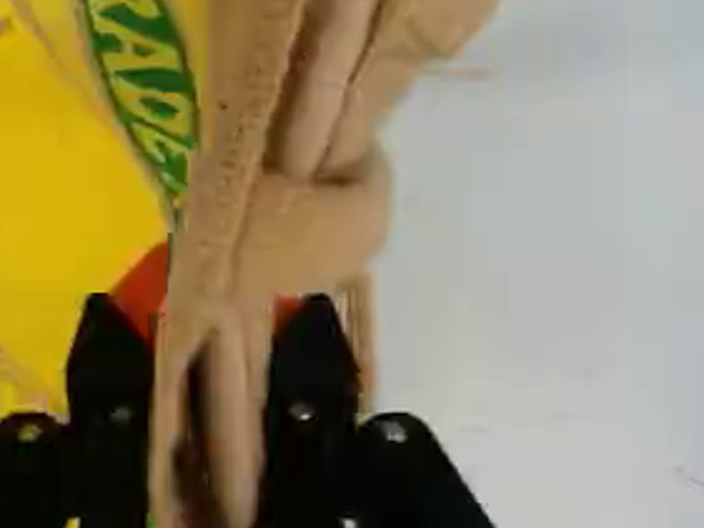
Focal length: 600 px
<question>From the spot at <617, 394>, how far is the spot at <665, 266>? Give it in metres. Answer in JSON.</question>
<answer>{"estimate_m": 0.096}</answer>
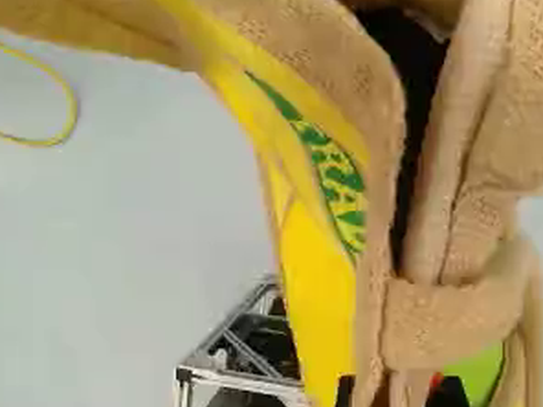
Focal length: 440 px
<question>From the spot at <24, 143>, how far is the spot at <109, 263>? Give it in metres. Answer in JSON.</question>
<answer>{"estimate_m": 0.346}</answer>
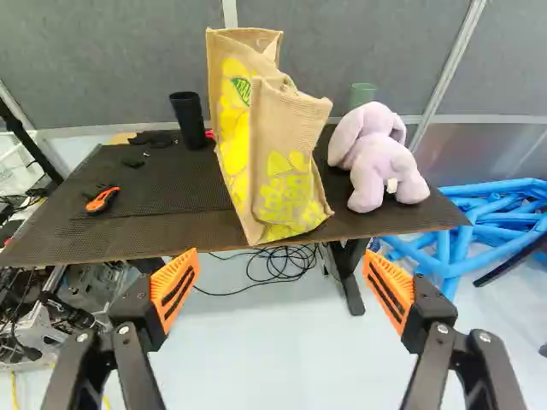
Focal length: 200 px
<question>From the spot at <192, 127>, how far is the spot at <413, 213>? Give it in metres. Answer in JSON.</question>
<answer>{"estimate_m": 0.697}</answer>
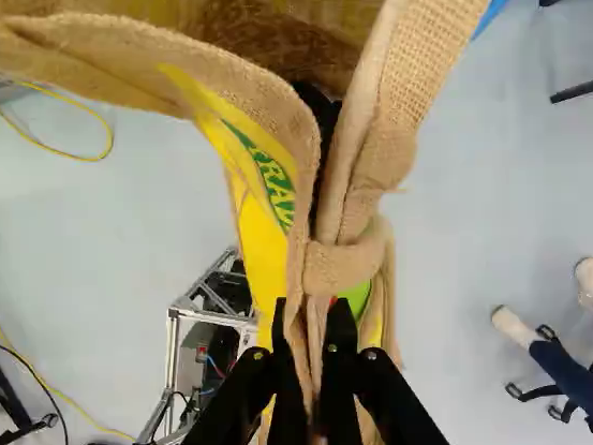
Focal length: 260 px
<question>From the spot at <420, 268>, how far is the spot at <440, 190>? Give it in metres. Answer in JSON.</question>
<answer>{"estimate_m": 0.363}</answer>
